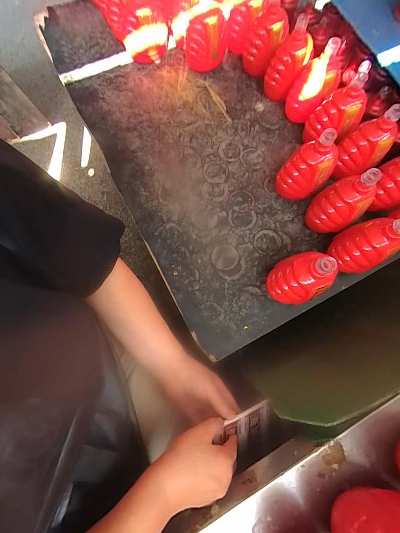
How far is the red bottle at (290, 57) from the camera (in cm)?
56.7
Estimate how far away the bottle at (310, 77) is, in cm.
54.6
